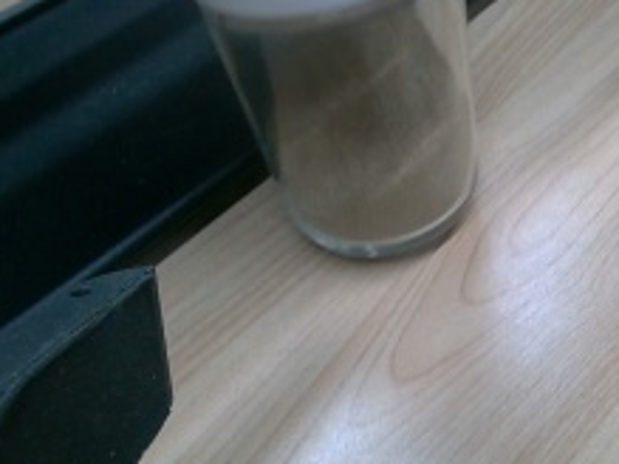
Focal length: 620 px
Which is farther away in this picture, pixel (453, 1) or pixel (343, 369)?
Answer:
pixel (343, 369)
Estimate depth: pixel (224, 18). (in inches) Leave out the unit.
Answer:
5.1
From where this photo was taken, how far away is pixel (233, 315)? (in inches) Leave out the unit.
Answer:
7.2
